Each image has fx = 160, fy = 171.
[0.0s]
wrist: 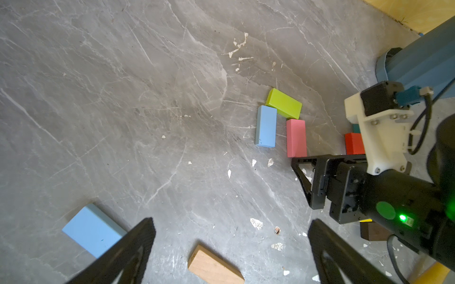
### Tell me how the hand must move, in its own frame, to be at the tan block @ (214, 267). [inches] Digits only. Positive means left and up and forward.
0.7, -5.5, 1.9

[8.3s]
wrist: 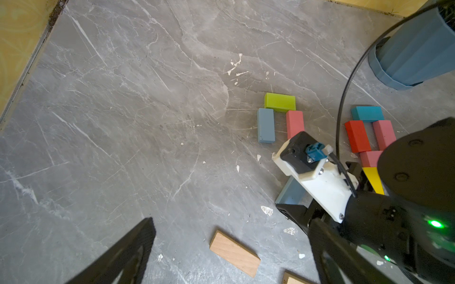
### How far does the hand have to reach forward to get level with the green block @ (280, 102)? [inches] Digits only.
9.7

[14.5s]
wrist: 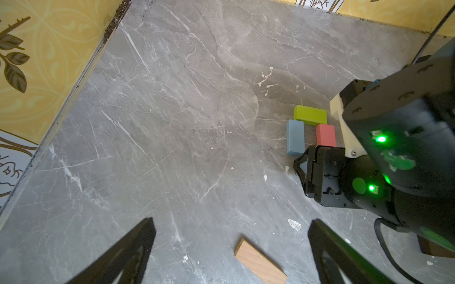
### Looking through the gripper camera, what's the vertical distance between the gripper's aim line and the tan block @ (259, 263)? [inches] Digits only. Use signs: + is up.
-6.4

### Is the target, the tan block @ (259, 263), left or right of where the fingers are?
right

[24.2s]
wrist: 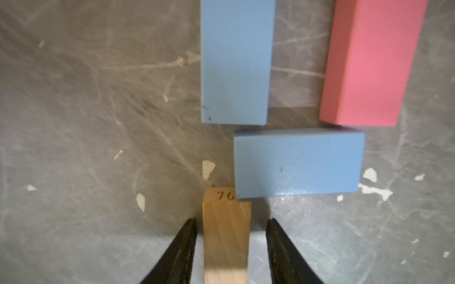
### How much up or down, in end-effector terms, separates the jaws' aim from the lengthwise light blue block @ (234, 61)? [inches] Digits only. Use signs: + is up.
3.3

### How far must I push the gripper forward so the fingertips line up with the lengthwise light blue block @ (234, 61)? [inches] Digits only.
0.3

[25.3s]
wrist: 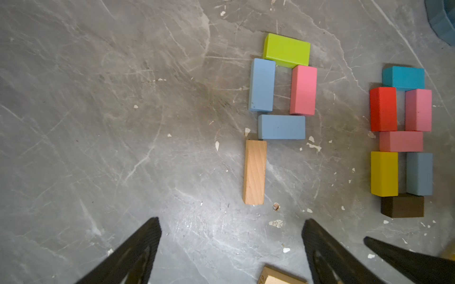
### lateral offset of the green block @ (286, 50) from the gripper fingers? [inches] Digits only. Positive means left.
-3.0

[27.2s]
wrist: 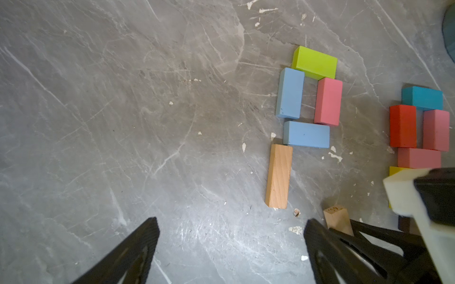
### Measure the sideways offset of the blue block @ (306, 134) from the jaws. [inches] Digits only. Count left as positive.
-4.1

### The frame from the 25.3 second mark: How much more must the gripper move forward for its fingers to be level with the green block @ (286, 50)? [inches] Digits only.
6.7

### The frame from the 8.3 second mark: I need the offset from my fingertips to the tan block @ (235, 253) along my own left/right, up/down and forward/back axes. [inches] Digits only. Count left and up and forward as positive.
-0.4, -6.3, 2.9

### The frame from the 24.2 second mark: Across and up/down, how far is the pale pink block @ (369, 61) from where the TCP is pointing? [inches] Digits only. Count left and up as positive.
-2.3, 3.3

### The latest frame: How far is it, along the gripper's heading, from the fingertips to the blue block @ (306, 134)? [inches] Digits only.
5.1

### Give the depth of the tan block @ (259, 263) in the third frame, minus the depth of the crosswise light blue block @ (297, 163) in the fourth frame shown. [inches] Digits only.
5.9

